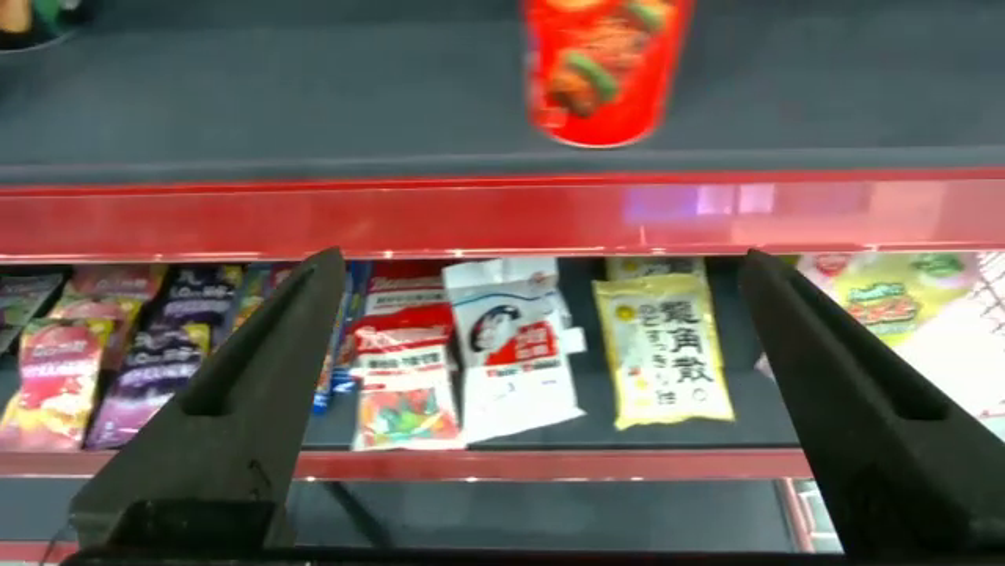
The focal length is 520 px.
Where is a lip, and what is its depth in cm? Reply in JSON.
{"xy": [503, 213], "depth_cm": 24.0}
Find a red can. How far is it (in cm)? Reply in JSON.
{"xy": [605, 63], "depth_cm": 20.9}
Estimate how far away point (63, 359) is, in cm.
63.6
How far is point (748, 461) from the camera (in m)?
0.581
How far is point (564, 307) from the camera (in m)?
0.646
